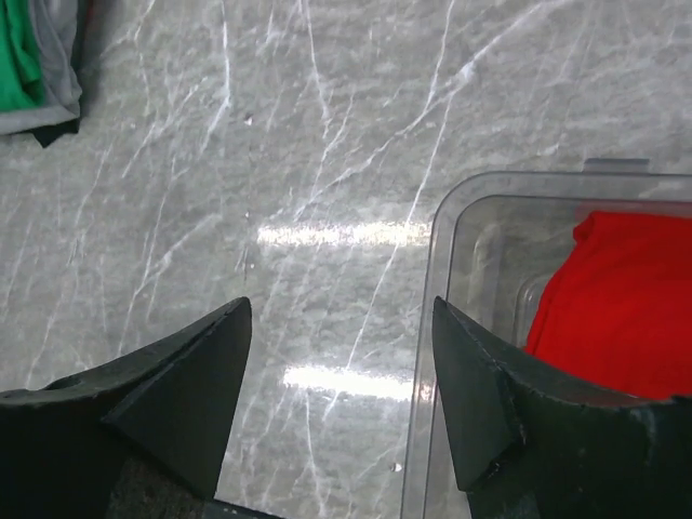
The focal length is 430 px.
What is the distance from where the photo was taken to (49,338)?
57.4 centimetres

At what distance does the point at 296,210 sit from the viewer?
17.26 inches

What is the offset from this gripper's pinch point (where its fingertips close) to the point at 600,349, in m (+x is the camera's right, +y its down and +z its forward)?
(0.183, 0.048, 0.156)

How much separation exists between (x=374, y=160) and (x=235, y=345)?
0.31m

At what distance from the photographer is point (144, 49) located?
53.3 cm

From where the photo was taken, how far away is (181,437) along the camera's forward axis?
9.2 centimetres

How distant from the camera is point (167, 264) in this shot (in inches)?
19.70

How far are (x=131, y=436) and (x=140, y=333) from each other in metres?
0.50

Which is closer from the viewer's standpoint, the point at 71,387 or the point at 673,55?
the point at 71,387

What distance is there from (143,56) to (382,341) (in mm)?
464

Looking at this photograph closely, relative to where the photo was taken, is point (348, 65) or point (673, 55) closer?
point (673, 55)

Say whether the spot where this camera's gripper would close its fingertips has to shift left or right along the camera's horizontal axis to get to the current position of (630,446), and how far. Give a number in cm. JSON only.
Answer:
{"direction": "right", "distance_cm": 3.6}

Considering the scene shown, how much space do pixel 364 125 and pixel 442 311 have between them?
31.8cm

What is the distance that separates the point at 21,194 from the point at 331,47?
51.0 cm

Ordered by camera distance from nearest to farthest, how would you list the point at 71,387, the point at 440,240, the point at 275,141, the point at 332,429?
the point at 71,387
the point at 440,240
the point at 332,429
the point at 275,141

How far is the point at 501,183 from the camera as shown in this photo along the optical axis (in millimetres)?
279

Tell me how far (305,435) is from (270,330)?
0.361 ft

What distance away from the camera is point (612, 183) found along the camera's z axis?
0.25m

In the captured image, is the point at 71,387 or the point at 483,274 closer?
the point at 71,387

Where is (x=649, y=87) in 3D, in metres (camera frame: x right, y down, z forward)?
(0.230, -0.133, 0.328)

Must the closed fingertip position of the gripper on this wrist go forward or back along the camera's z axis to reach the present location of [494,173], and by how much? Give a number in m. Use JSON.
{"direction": "forward", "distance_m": 0.133}

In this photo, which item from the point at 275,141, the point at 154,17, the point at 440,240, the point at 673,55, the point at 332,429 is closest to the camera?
the point at 440,240

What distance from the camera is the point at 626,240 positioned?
0.28 meters

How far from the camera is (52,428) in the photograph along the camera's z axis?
2.11 inches

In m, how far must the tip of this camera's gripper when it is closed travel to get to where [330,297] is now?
0.27

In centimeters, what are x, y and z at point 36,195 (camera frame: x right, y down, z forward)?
(-45.4, -8.9, 59.9)

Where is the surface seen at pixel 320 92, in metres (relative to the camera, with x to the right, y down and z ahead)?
(-0.035, -0.169, 0.436)
